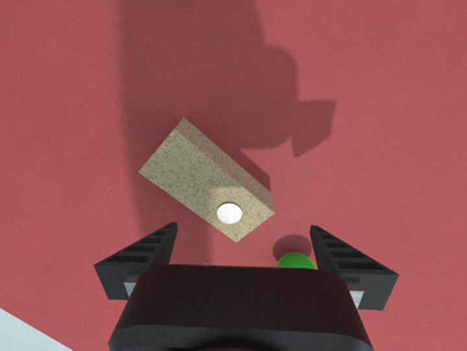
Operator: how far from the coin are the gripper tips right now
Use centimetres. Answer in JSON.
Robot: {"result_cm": 2.6}
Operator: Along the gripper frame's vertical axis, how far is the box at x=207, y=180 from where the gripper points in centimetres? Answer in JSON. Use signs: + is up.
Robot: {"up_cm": 2.5}
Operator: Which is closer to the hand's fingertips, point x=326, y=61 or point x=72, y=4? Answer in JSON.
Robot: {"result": "point x=326, y=61"}
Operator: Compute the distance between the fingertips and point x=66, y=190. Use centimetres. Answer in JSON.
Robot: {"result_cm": 18.2}
